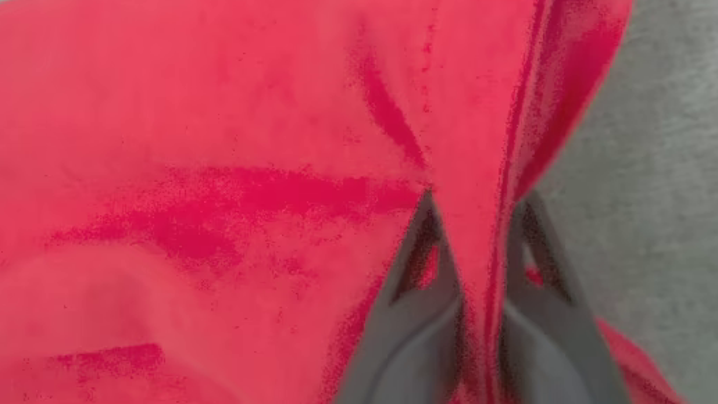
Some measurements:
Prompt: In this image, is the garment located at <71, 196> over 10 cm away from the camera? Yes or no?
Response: yes

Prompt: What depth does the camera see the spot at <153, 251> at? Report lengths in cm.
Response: 17.3 cm

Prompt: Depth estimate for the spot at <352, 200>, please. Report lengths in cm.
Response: 14.5 cm

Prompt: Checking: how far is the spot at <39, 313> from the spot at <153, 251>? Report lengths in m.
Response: 0.041 m

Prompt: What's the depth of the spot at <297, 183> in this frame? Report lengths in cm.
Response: 15.2 cm

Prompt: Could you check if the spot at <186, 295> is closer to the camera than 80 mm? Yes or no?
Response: no

